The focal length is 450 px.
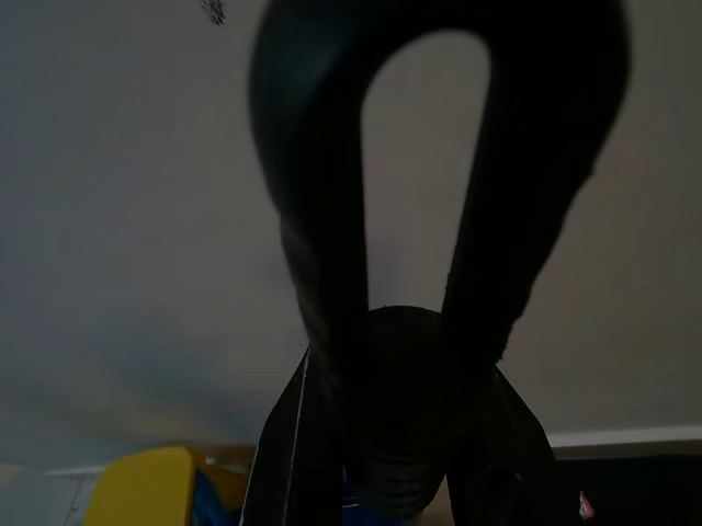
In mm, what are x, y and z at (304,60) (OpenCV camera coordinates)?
(-4, -16, 36)

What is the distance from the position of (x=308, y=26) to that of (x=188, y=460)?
0.720 metres

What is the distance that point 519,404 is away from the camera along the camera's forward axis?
2.97 inches

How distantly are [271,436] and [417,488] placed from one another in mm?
25

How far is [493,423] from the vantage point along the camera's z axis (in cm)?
7.1

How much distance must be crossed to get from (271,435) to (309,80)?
0.176 ft

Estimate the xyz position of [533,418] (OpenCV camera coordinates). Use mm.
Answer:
(31, 27, 74)

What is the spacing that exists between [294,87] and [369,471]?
0.058 meters

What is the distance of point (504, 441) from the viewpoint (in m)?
0.068

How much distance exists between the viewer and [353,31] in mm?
37

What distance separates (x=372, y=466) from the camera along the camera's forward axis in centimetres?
6.7

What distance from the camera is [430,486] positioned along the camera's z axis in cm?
7.2

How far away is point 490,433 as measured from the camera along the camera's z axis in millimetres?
69

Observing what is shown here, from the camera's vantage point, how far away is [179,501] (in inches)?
23.93

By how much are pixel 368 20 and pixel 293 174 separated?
1.7 centimetres

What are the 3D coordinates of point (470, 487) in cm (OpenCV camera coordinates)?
(1.9, 3.6, 6.8)

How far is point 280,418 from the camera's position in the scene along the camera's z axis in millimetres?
72
